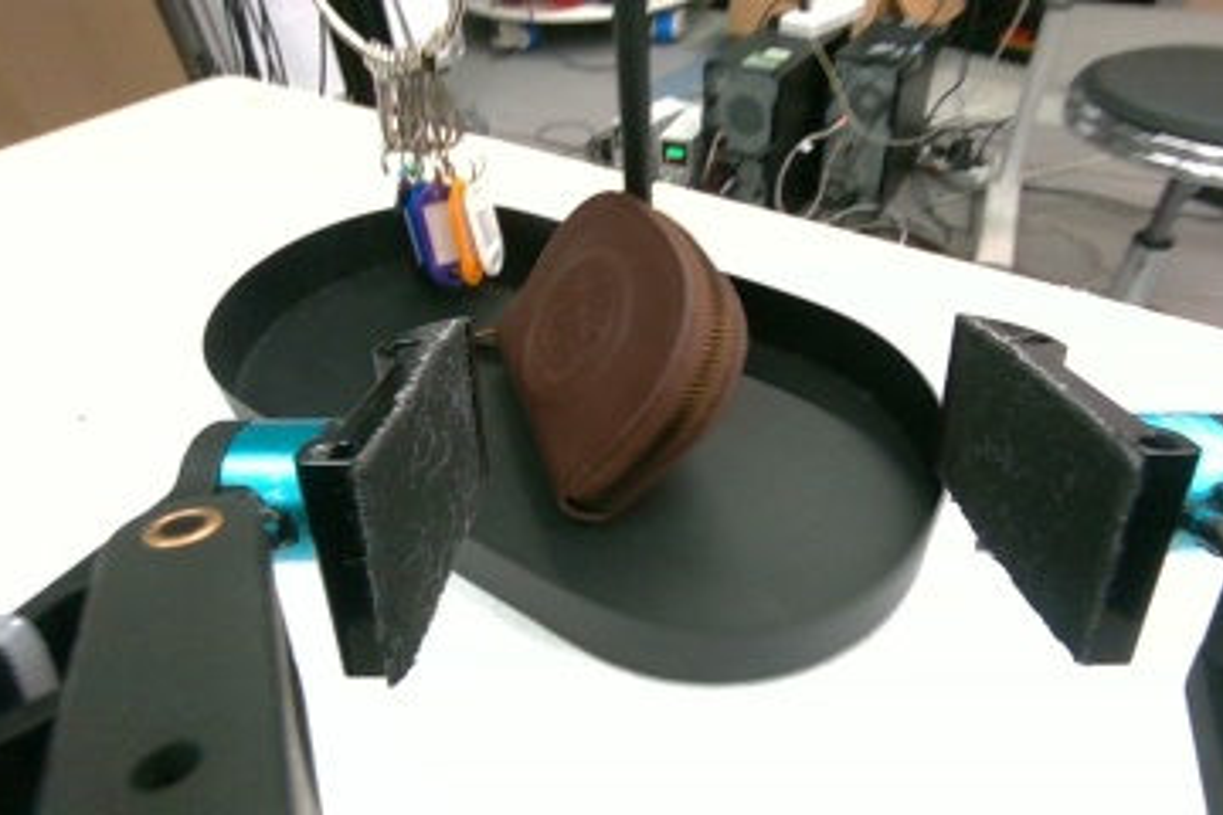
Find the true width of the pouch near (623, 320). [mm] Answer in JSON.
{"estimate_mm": 80}
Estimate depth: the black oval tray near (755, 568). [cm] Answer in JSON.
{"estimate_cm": 23.0}
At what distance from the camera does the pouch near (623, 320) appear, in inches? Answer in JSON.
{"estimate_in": 9.0}
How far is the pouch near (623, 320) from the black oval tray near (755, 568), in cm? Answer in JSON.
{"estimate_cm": 8.7}
